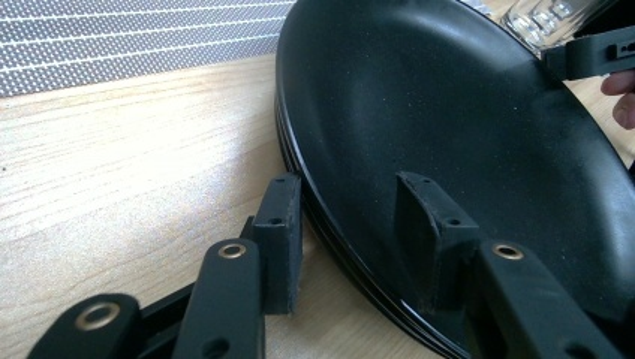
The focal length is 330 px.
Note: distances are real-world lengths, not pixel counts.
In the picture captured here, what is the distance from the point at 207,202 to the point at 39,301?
0.190 ft

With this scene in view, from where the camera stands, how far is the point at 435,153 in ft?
0.586

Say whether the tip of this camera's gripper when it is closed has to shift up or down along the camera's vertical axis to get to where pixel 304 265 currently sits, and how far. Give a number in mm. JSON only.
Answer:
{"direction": "down", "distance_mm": 29}

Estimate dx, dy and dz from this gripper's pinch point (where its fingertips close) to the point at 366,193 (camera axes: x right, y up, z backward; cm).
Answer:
(1.0, 0.1, -2.4)

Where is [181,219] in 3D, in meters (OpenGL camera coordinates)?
(-0.051, -0.015, -0.123)

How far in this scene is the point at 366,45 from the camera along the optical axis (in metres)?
0.176

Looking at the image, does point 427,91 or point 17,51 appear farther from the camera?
point 427,91

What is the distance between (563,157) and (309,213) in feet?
0.606

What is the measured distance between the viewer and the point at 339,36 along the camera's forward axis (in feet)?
0.543

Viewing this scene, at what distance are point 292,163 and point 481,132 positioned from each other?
144mm

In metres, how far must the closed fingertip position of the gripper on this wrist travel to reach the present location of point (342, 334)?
0.056

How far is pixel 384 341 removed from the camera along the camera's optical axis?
0.132 m

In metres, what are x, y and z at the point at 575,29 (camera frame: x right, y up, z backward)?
(0.317, 0.186, -0.395)

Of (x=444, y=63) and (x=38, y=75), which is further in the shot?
(x=444, y=63)

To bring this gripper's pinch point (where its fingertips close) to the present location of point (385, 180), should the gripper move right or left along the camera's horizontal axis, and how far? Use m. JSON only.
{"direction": "right", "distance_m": 0.021}

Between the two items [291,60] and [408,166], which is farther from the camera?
[408,166]

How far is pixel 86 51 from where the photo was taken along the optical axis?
5.45 inches

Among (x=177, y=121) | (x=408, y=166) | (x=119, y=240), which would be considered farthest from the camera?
(x=408, y=166)

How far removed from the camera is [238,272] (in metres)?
0.062

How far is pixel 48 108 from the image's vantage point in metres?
0.122

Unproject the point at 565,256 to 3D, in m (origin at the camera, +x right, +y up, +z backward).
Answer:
(0.132, -0.041, -0.171)

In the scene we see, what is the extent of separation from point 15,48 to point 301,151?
0.401 feet

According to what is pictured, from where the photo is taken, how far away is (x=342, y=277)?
0.138 meters

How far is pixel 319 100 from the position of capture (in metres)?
0.143

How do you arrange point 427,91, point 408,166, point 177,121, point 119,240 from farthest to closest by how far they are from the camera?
1. point 427,91
2. point 408,166
3. point 177,121
4. point 119,240

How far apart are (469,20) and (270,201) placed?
0.200 m
